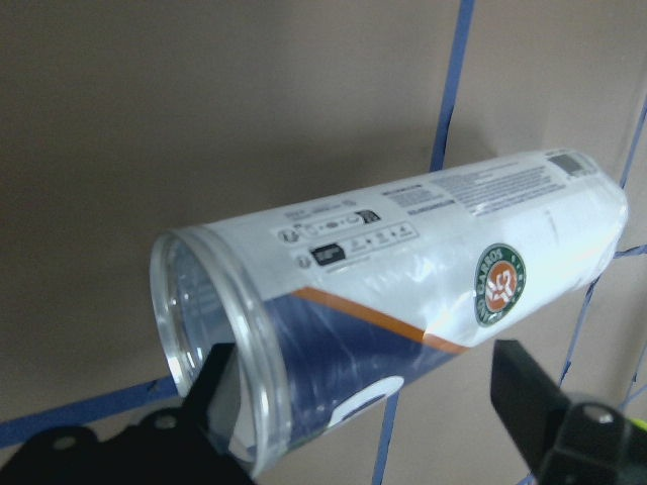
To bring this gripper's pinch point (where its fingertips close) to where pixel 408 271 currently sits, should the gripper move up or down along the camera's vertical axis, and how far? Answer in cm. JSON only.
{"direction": "up", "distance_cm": 3.0}

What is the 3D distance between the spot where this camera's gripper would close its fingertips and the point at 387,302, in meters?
0.033

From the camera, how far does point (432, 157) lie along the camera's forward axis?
0.233 m

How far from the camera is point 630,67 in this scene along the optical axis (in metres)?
0.330

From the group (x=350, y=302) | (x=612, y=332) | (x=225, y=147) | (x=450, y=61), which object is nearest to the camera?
(x=350, y=302)

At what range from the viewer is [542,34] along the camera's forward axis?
0.837 feet

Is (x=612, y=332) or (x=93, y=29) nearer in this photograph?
(x=93, y=29)

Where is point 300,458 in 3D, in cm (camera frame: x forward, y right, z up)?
(24.5, -1.6, -11.3)

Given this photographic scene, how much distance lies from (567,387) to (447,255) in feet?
1.294

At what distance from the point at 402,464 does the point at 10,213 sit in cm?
27.5

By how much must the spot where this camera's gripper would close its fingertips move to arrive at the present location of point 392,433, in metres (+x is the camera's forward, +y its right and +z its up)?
(0.134, 0.026, -0.081)

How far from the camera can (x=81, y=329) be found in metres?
0.155

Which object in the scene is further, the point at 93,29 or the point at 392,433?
the point at 392,433

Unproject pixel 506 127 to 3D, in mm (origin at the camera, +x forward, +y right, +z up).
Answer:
(263, 97, 63)

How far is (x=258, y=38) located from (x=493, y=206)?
0.334 ft

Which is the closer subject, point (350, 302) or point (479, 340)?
point (350, 302)

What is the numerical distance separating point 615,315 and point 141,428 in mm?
507

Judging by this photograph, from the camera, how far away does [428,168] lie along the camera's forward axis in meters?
0.233

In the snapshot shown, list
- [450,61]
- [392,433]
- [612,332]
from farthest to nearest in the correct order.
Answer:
[612,332], [392,433], [450,61]

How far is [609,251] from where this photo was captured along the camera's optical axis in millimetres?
219

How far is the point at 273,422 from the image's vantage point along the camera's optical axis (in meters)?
0.115

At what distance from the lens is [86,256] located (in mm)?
148

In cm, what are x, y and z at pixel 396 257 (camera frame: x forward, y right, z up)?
(14.1, 1.9, -0.5)

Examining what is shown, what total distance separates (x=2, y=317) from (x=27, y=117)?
5.9 centimetres

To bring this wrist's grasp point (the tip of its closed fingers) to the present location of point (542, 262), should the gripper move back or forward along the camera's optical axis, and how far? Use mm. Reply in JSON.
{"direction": "forward", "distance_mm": 21}

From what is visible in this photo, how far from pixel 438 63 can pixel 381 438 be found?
0.214 metres

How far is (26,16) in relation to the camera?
0.394ft
